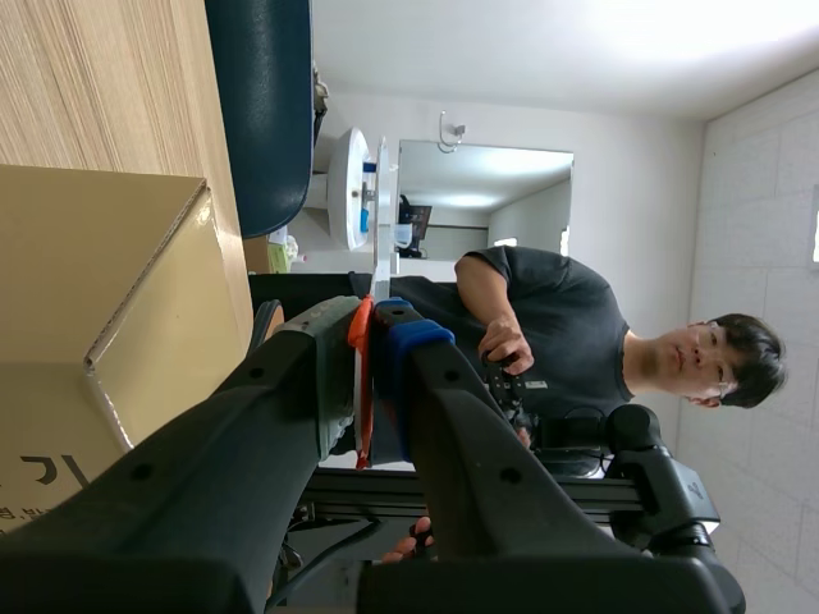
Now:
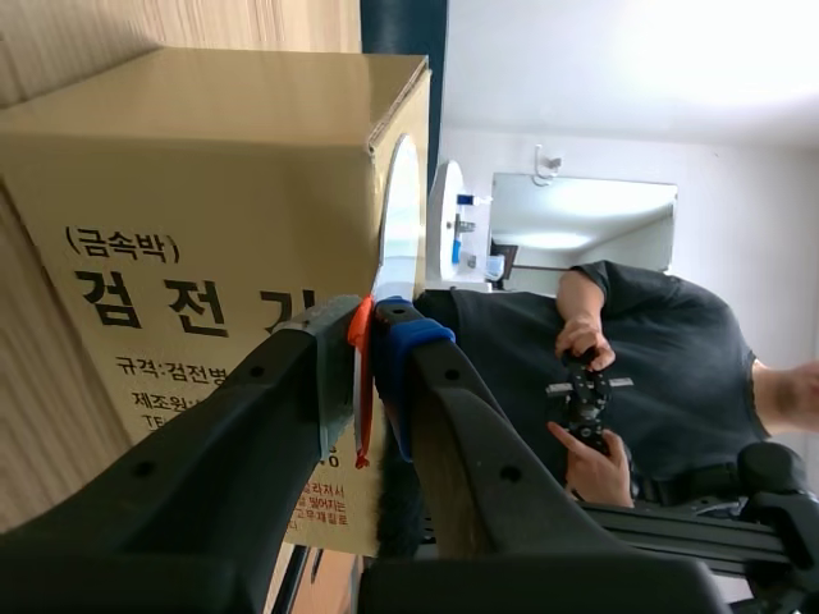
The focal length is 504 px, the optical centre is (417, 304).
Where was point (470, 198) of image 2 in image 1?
[376, 167]
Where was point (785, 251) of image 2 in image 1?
[667, 214]
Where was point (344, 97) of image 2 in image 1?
[85, 271]
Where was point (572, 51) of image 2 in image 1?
[469, 20]
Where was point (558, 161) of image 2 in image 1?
[462, 128]
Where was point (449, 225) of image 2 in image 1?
[356, 194]
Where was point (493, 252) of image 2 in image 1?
[403, 218]
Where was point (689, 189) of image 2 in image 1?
[585, 156]
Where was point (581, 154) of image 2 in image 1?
[485, 120]
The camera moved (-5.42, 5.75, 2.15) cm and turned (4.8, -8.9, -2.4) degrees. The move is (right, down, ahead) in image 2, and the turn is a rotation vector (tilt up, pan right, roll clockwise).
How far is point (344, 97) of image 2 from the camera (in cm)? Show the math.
Same point in image 1: (85, 271)
Lens distortion: small
Corrected for the turn = (85, 271) rotated by (-4.8, 8.9, 2.4) degrees = (189, 303)
Shift in y = 303 − 97 = 206 px
Pixels from centre = 303 − 304 = -1 px
Depth = (focal length × move down − pixels from centre × move ahead) ÷ shift = (504 × 5.75 − (-1) × 2.15) ÷ 206 = (2898 − (-2.15)) ÷ 206 = 2900.15 ÷ 206 = 14.1 cm
